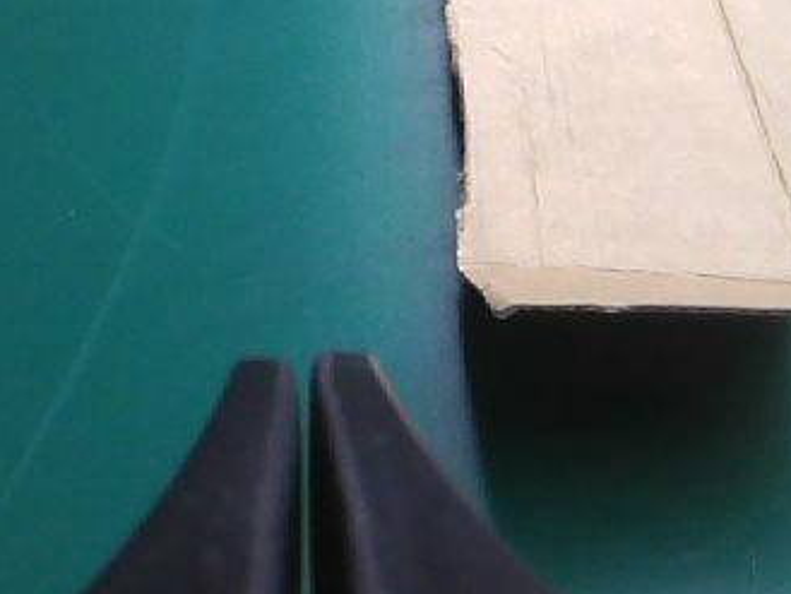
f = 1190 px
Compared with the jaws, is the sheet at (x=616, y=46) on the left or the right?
right
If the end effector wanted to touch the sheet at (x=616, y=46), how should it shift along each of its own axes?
right 119 millimeters; down 53 millimeters; forward 315 millimeters
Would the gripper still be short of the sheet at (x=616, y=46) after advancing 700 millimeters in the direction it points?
no
